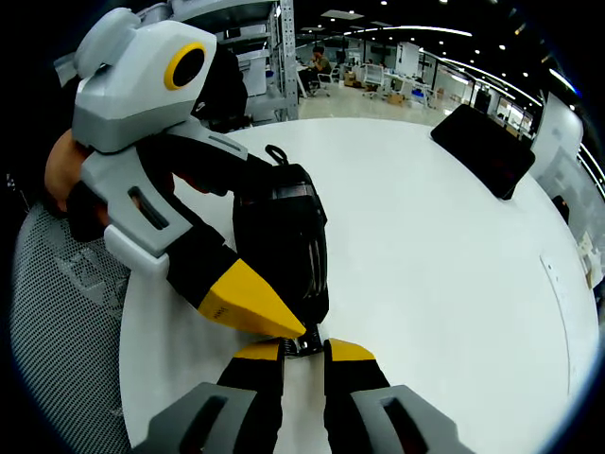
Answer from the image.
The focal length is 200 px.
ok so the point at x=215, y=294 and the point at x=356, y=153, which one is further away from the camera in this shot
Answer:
The point at x=356, y=153, by depth.
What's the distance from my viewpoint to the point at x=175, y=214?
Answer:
Looks like 7.8 centimetres.
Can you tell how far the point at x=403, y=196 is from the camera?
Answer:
About 22.1 centimetres from the camera.
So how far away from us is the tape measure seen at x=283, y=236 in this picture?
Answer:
It's roughly 8.8 centimetres from the lens.
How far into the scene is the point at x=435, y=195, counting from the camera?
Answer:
It's about 22.5 centimetres away.
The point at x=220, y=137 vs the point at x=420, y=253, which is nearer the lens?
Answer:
The point at x=220, y=137 is closer to the camera.
